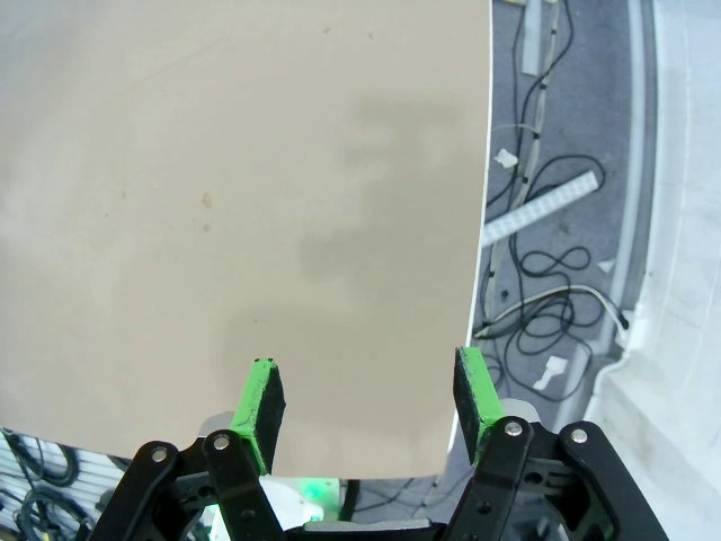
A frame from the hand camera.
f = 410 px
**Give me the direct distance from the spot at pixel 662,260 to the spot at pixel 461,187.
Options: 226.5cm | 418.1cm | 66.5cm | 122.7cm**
122.7cm

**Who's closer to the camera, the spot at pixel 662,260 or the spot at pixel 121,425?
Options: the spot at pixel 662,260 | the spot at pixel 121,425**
the spot at pixel 121,425

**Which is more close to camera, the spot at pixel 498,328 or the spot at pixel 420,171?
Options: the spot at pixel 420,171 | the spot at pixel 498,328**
the spot at pixel 420,171

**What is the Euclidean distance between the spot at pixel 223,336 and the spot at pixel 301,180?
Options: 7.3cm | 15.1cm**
15.1cm

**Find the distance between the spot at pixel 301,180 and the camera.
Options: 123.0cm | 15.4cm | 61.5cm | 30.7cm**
30.7cm

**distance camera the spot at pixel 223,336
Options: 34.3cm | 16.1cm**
34.3cm

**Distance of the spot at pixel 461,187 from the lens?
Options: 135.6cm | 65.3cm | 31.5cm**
31.5cm

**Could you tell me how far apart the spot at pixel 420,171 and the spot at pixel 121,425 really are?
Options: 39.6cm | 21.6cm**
39.6cm

